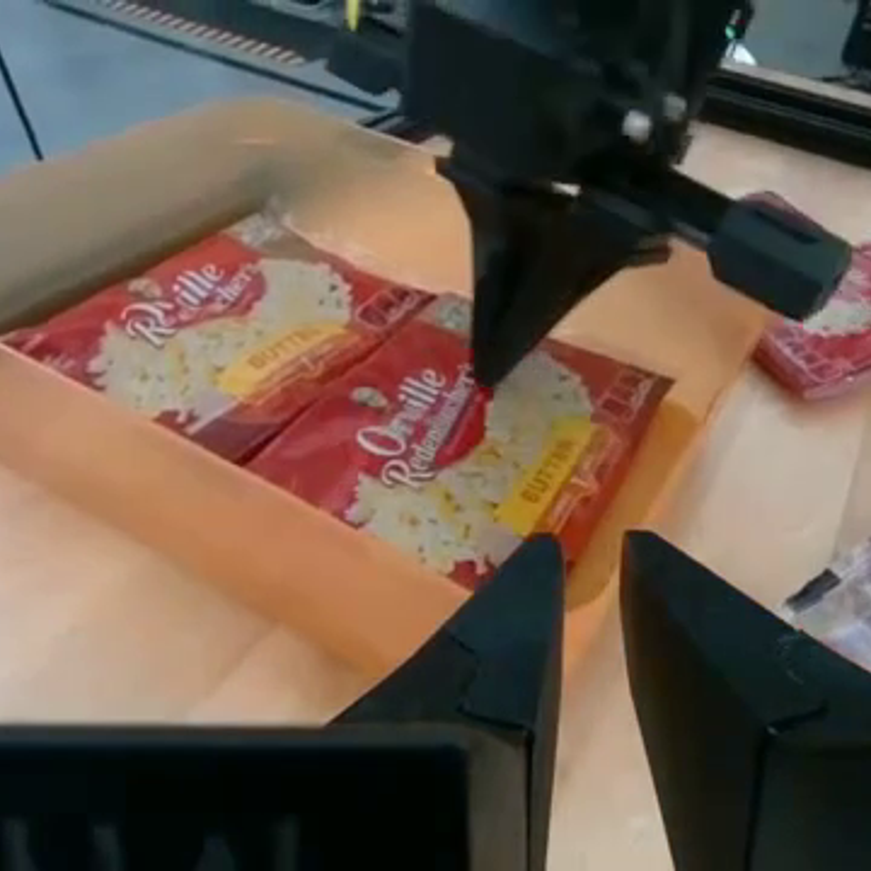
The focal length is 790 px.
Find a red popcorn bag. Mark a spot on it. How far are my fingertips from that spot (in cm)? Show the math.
Where the fingertips would meet: at (592, 581), depth ≈ 11.0 cm
Red popcorn bag: at (451, 468), depth ≈ 25.7 cm
Forward = object depth − fingertip depth = 25.7 − 11.0 = 14.7 cm
Right of the fingertips ≈ -3.3 cm
Down from the fingertips ≈ -1.1 cm
Total distance = √(forward² + right² + down²) = √(14.7² + (-3.3)² + (-1.1)²) = 15.1 cm
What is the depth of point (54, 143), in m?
2.30
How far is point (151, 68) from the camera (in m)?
2.81
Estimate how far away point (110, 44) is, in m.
2.95
